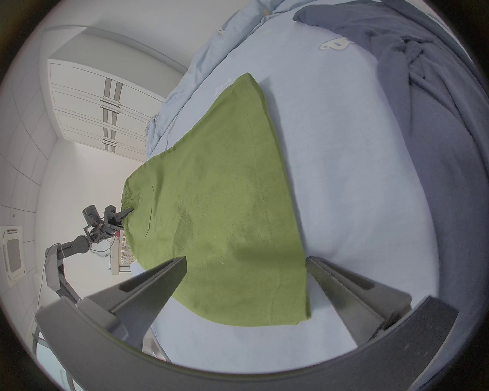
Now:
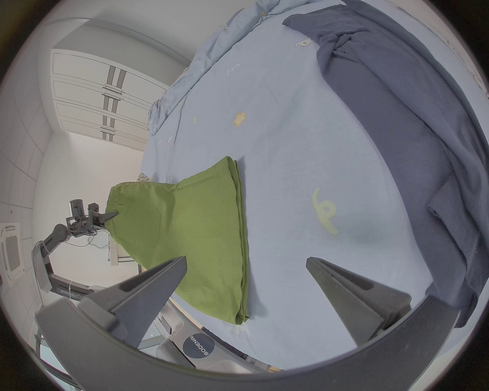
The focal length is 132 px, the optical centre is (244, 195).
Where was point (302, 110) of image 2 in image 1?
[345, 239]
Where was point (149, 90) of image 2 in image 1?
[147, 103]
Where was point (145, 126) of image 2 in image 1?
[146, 139]
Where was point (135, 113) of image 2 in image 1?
[135, 126]
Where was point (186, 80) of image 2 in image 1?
[177, 97]
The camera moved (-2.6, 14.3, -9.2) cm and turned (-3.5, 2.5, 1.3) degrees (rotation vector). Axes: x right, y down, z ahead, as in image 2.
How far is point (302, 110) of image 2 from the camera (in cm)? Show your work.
In image 1: (345, 239)
Lens distortion: too large to triangulate
Depth: about 16.0 cm
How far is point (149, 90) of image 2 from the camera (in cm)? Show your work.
In image 1: (147, 103)
Lens distortion: too large to triangulate
Depth: about 89.0 cm
